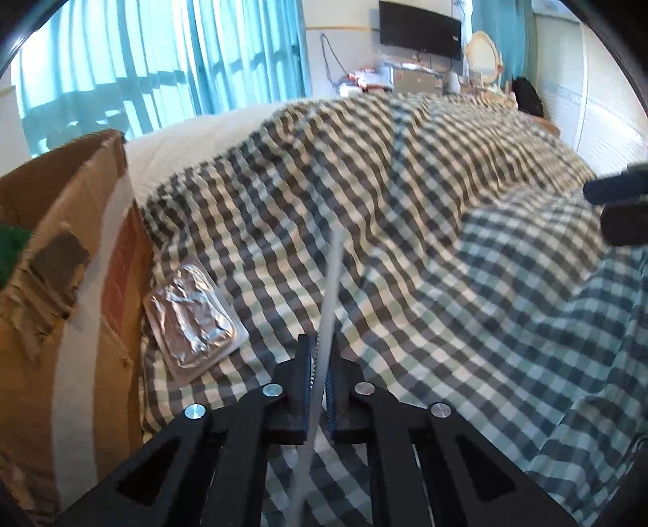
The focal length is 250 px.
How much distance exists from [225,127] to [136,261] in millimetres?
255

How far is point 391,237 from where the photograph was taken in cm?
20.6

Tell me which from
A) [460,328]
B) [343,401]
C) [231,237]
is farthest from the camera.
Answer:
[231,237]

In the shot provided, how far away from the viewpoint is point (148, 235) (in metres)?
0.221

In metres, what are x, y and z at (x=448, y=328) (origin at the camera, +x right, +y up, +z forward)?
(0.095, -0.035, 0.156)

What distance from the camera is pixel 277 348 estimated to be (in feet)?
0.516

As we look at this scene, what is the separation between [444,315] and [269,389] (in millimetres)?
138

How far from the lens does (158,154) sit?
0.286m

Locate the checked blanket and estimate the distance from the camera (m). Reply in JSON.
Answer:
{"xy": [404, 242], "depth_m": 0.202}

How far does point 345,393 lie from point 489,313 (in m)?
0.132

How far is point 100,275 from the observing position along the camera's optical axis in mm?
106

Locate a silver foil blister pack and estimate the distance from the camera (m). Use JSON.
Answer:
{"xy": [191, 319], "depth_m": 0.171}

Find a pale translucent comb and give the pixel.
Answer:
(331, 291)

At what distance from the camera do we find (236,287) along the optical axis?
7.48 inches

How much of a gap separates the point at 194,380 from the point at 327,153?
8.55 inches

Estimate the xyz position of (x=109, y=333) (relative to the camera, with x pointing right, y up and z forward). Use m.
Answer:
(-0.121, -0.033, 0.108)

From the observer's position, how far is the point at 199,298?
182mm

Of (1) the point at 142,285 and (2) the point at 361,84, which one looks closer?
(1) the point at 142,285

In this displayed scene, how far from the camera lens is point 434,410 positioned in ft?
0.205

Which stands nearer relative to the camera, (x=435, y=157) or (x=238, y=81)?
(x=435, y=157)

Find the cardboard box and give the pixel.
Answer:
(81,284)
